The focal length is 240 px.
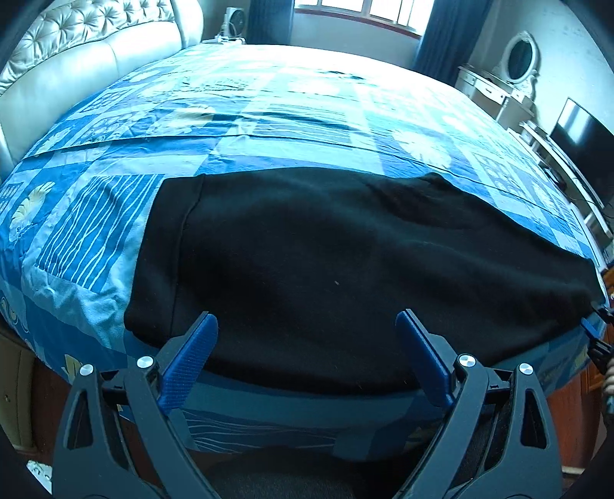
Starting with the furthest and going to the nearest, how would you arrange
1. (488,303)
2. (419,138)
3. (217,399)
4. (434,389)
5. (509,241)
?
(419,138), (509,241), (488,303), (217,399), (434,389)

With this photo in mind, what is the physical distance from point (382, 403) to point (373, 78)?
0.923m

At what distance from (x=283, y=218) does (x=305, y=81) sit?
1.776 feet

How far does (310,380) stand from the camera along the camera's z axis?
122 mm

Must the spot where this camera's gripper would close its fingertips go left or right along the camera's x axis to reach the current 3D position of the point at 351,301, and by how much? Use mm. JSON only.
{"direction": "right", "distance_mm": 29}

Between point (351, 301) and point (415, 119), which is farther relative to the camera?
point (415, 119)

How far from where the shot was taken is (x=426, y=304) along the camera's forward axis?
15.5 centimetres

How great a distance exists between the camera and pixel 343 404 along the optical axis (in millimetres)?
135

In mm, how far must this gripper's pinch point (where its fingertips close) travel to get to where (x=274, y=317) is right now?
22

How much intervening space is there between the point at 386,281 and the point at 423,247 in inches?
2.29

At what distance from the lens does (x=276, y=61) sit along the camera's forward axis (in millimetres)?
689

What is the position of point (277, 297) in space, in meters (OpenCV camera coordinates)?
(-0.018, 0.030, 0.144)

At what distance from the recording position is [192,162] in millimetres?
255

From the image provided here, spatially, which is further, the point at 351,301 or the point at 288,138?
the point at 288,138

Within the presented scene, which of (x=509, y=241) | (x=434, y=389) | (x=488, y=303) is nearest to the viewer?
(x=434, y=389)

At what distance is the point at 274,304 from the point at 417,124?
51.4cm

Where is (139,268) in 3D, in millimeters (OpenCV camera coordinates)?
(-121, 14, 141)

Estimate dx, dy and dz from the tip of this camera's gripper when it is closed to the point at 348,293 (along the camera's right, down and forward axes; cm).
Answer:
(2.7, -0.6, 2.1)

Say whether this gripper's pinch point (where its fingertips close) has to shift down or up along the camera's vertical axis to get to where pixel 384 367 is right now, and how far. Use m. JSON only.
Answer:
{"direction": "down", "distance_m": 0.040}

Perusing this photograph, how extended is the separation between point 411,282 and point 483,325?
0.265 ft

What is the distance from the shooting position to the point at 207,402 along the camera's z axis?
0.122 metres

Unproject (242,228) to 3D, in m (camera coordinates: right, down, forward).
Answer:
(-0.046, -0.015, 0.165)

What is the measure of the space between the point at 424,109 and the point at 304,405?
29.12 inches

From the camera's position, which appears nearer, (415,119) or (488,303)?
(488,303)

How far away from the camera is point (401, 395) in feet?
0.454

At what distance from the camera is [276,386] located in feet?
0.413

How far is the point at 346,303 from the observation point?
14.8cm
